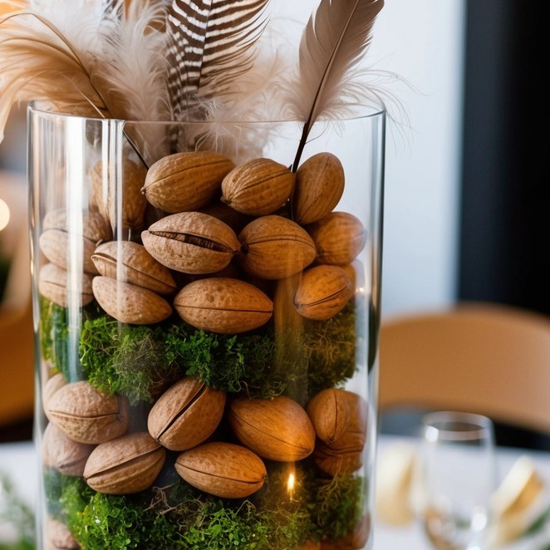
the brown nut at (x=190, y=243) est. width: 1.1 inches
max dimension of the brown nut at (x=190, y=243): 1.7 inches
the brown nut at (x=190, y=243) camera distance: 29.3 inches
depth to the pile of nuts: 29.3 inches
